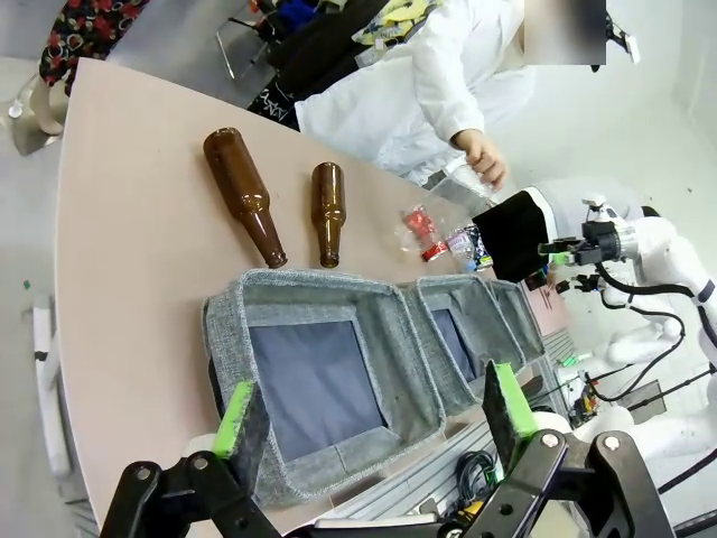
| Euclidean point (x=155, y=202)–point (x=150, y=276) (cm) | 9 |
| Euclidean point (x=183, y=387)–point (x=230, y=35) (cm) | 241 |
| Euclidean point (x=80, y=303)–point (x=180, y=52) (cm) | 194 |
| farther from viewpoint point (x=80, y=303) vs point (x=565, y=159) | point (x=565, y=159) |
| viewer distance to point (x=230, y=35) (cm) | 208 |
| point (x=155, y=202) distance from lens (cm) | 41 |
